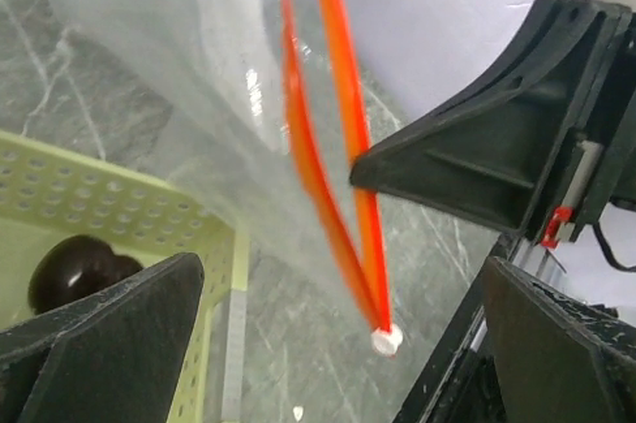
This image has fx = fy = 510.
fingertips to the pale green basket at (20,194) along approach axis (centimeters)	12.7
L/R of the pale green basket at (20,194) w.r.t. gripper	left
